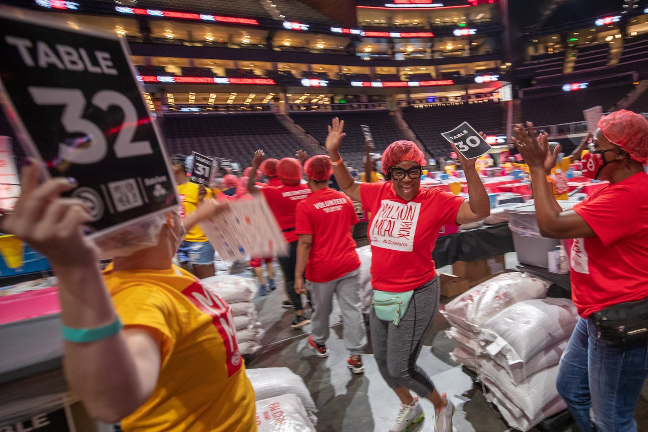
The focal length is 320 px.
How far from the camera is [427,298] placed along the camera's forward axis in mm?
1872

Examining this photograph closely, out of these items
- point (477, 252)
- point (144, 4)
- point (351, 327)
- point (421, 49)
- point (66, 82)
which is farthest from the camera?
point (421, 49)

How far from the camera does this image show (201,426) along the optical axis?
2.90 feet

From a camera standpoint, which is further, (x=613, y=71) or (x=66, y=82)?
(x=613, y=71)

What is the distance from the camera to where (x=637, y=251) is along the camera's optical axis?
4.47ft

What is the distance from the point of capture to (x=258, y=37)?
27656 mm

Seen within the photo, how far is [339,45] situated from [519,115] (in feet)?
58.0

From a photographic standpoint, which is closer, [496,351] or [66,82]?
[66,82]

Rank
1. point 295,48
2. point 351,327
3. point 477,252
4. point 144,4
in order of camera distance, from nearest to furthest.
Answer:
point 351,327
point 477,252
point 144,4
point 295,48

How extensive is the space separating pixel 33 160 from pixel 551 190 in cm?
169

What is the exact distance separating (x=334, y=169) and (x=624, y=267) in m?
1.60

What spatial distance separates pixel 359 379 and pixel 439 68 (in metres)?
37.4

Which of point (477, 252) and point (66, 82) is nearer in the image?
point (66, 82)

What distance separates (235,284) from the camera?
302cm

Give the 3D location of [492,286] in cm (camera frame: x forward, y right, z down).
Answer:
(258, 134, 56)

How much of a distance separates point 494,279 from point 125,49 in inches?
113

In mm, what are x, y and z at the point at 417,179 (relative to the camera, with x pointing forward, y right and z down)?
(1821, 523, -205)

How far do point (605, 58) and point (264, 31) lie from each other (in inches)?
1151

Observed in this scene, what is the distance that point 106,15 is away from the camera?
2031 cm

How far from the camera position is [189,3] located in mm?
24859

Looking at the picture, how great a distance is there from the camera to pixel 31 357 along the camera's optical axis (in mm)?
764

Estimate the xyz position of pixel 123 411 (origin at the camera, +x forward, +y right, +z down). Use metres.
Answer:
(0.51, -0.32, 0.31)

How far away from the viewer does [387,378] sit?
200 centimetres
